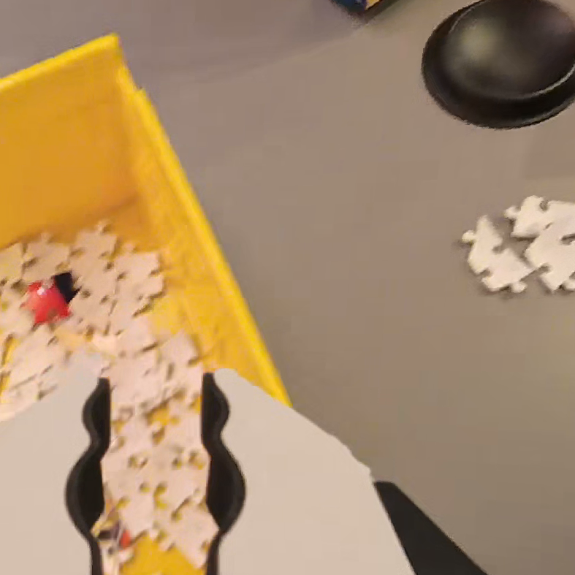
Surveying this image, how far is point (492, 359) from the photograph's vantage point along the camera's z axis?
0.340 m

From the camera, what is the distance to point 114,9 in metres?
0.443

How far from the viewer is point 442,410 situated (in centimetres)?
32.5

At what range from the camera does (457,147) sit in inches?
15.75
